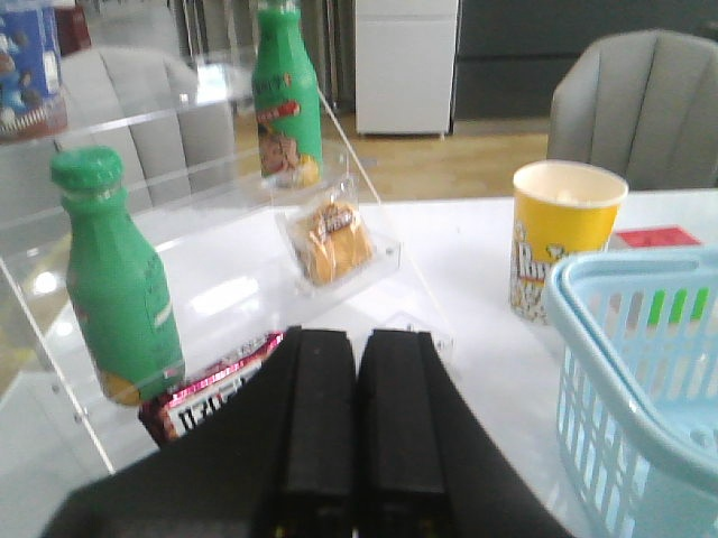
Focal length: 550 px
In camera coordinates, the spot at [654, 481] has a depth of 33.5 centimeters.
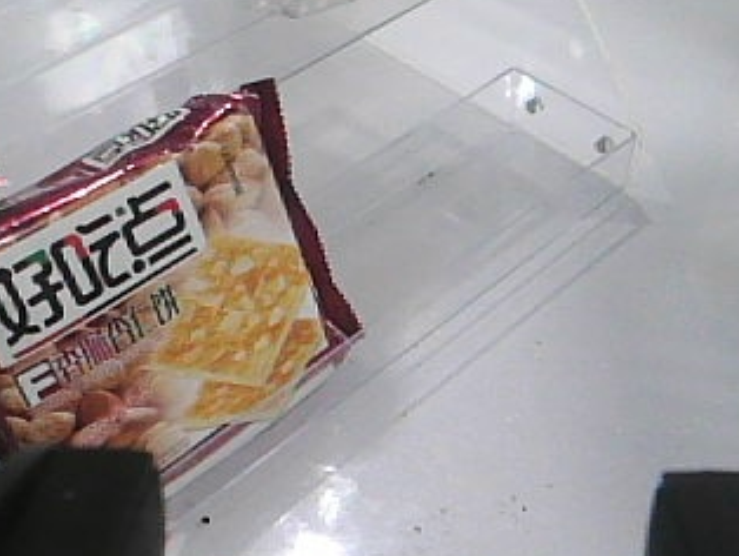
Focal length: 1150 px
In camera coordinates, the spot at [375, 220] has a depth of 54.8 centimeters.
